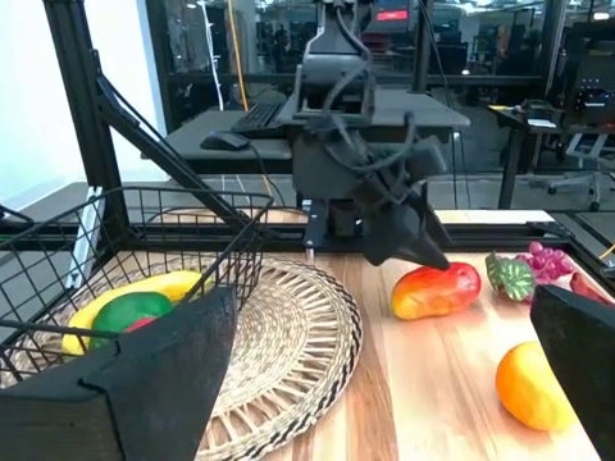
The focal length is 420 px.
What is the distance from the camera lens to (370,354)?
17.38 inches

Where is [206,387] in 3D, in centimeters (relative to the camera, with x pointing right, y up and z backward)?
(-2.1, -3.4, -9.2)

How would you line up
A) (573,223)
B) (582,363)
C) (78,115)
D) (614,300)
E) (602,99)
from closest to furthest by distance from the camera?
(582,363), (614,300), (78,115), (602,99), (573,223)

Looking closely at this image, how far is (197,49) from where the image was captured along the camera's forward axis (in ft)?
11.553

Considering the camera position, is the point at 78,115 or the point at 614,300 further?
the point at 78,115

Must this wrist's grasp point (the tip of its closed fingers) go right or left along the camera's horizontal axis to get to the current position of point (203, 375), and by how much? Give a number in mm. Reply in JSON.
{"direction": "left", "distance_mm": 44}

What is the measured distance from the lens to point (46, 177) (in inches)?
117.50

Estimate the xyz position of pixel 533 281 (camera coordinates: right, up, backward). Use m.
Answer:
(0.286, -0.064, -0.497)

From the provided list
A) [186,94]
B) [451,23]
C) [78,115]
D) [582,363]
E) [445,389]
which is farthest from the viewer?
[186,94]

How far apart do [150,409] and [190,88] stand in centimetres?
389.4

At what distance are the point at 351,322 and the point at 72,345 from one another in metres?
0.290

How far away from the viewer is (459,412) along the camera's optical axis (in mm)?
365

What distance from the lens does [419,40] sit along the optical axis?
4.333 feet

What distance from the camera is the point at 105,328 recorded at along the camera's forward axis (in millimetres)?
406

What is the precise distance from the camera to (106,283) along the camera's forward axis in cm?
59.0

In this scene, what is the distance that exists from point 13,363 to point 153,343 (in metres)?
0.474

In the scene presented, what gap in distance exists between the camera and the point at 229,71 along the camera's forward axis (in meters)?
3.551

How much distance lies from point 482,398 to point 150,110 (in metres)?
3.692

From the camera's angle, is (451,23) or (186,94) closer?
(451,23)

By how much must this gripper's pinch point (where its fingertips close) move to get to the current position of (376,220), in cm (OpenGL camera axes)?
(4.9, 2.8, -31.7)

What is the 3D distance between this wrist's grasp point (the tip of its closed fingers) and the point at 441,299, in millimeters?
398

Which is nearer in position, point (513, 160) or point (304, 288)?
point (304, 288)

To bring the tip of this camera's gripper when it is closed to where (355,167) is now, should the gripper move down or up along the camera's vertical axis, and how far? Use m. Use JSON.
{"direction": "up", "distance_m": 0.077}

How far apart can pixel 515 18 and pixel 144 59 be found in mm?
3024

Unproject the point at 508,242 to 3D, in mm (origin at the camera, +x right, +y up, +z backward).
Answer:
(328, -20, -646)

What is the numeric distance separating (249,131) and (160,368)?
1.067m

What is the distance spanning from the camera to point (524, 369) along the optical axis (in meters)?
0.341
